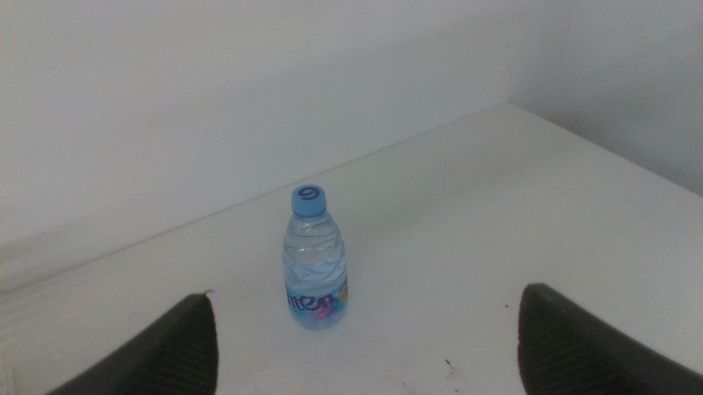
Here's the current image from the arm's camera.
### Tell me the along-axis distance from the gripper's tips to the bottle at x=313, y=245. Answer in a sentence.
To be level with the bottle at x=313, y=245, the gripper must still advance 31.0 cm.

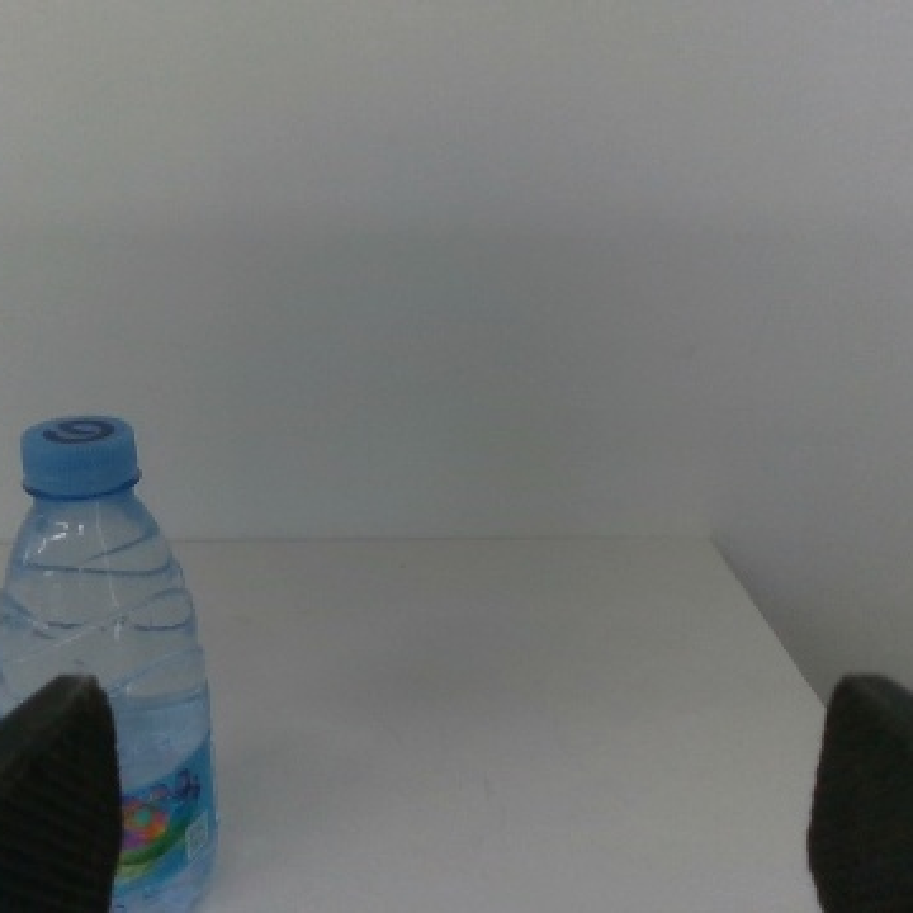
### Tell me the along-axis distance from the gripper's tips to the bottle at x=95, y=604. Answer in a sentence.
To be level with the bottle at x=95, y=604, the gripper must still advance 18.7 cm.

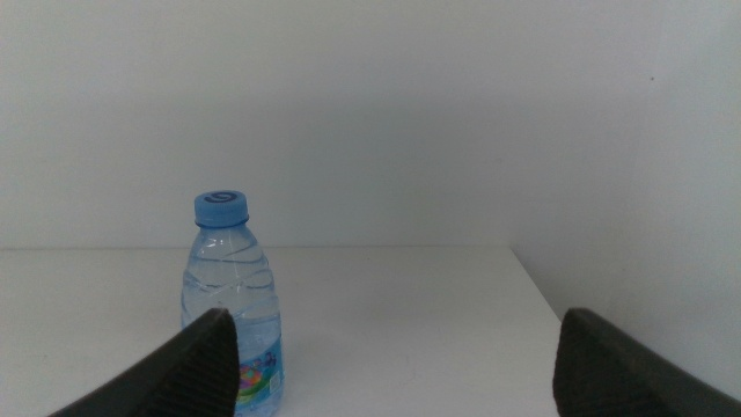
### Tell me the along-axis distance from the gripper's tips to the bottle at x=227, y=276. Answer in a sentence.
To be level with the bottle at x=227, y=276, the gripper must still advance 18.7 cm.

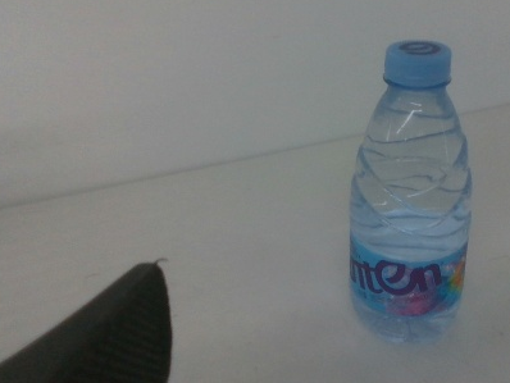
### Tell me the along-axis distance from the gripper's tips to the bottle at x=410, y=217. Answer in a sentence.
To be level with the bottle at x=410, y=217, the gripper must still advance 15.2 cm.

